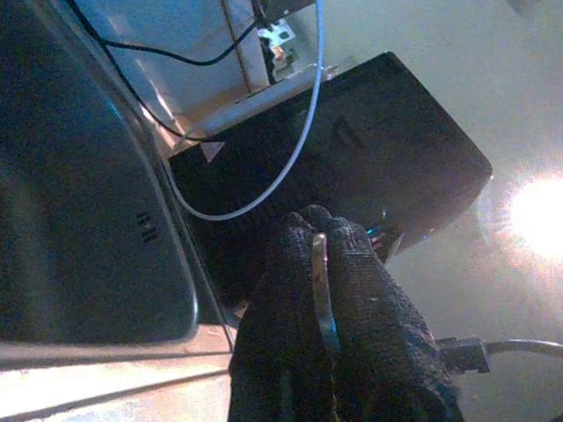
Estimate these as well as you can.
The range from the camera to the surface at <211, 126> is 59.7 cm.
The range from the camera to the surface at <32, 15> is 36.5 cm.
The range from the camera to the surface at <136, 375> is 22.4 cm.
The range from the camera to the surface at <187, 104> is 68.3 cm.
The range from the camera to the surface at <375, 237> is 53.9 cm.
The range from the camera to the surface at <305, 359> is 6.1 cm.
